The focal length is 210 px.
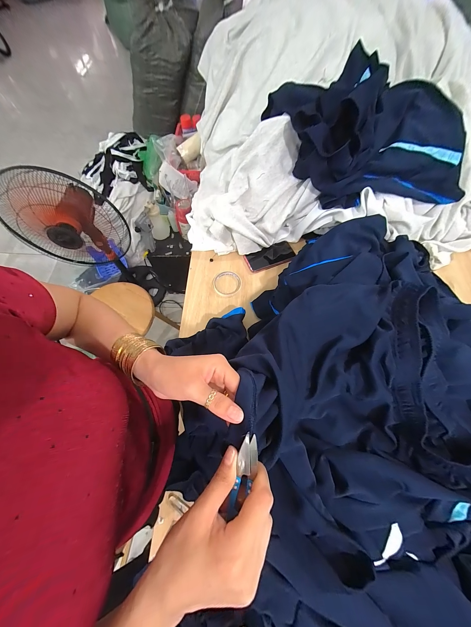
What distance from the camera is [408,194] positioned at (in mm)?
592

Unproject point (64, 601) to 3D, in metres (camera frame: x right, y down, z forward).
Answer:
(-0.114, 0.192, 0.137)

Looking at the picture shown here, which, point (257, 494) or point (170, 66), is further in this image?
point (170, 66)

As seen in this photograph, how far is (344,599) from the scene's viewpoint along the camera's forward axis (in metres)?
0.313

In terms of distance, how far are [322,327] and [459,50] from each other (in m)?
1.250

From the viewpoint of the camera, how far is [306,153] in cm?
52.9

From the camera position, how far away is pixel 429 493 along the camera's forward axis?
33.1cm

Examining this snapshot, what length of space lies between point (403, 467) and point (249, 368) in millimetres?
321

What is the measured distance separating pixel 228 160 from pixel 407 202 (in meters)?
0.564

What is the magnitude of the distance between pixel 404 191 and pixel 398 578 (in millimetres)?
838

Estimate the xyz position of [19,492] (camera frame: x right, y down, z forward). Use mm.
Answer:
(-141, 117, 135)

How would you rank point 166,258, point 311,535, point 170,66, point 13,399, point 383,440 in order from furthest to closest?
point 170,66 > point 166,258 > point 383,440 > point 311,535 > point 13,399

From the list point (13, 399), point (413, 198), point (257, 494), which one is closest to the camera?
point (13, 399)

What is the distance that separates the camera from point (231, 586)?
0.151 meters

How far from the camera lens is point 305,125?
1.681 ft

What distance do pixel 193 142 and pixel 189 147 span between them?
0.037 m

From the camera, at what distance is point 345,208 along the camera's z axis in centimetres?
60.6

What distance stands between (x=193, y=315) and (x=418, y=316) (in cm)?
51.7

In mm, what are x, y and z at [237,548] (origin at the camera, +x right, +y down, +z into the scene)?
(1, 176, 154)

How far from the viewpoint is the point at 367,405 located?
372 millimetres

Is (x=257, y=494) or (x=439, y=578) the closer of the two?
(x=257, y=494)

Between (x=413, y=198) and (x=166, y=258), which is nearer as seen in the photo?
(x=413, y=198)

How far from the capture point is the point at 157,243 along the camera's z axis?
1.151m
